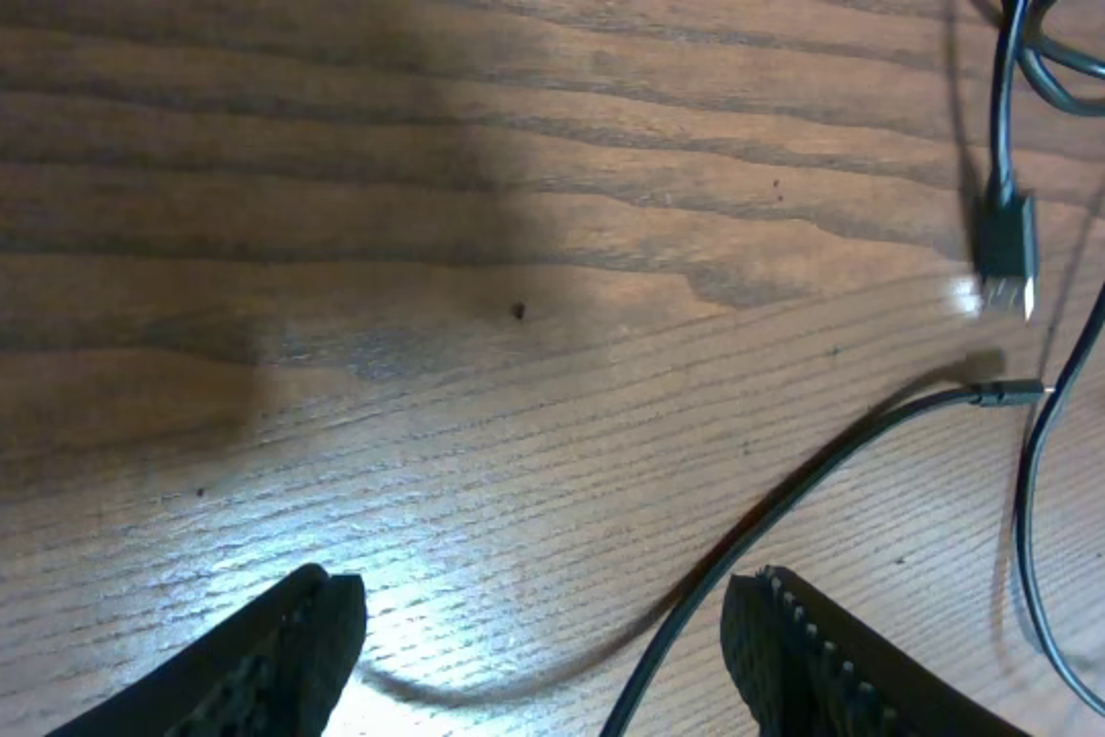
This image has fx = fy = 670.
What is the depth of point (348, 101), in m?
0.119
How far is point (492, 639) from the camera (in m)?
0.147
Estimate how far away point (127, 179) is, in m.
0.106
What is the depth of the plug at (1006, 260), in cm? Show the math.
Real span ≈ 3.6 cm
Edge pixels: (1006, 201), (1006, 310)
Span in pixels = 310 − 201 = 109 px
Distance from the camera = focal length × real span ÷ span in pixels = 670 × 3.6 ÷ 109 = 22.1 cm
